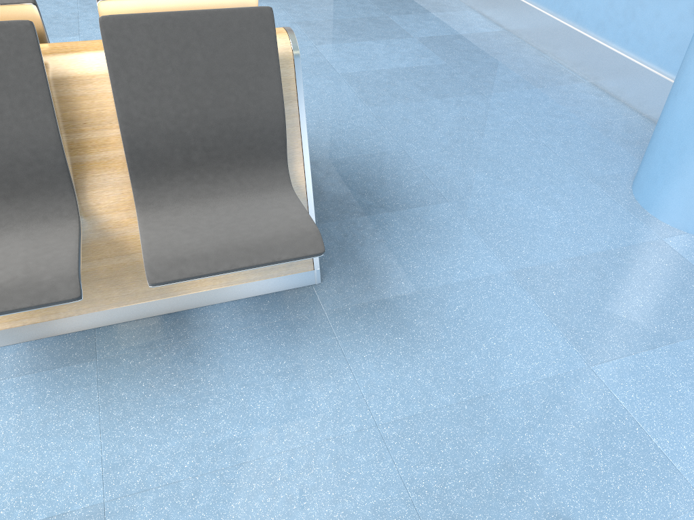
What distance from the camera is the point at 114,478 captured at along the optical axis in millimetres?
1554

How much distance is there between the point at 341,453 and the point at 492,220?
131cm

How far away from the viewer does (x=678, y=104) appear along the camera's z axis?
2.42 metres

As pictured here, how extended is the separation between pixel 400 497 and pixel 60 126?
1407 mm

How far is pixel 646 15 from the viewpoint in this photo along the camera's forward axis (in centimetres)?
333

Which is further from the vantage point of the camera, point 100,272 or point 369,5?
point 369,5

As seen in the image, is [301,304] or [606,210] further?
[606,210]

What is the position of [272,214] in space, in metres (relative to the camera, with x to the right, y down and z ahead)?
(-0.22, -0.14, 1.82)

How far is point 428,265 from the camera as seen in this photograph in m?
2.29

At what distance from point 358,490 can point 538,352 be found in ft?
2.57

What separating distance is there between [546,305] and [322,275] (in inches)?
32.0

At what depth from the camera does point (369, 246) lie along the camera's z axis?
2.36 m

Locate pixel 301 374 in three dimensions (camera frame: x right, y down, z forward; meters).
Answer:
(-0.14, 0.35, 1.85)

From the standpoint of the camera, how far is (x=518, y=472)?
162 cm

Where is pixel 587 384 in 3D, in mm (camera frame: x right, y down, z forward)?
(751, 388, 1873)

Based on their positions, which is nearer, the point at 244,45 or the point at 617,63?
the point at 244,45

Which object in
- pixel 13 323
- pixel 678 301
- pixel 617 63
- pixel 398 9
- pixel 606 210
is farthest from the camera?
pixel 398 9

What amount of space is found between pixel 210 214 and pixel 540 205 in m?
1.52

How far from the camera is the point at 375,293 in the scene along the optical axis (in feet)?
7.06

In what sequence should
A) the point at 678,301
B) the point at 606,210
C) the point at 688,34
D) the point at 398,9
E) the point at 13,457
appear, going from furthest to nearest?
the point at 398,9, the point at 688,34, the point at 606,210, the point at 678,301, the point at 13,457

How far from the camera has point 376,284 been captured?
7.19ft

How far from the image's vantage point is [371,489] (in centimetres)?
156

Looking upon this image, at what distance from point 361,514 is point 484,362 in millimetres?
658
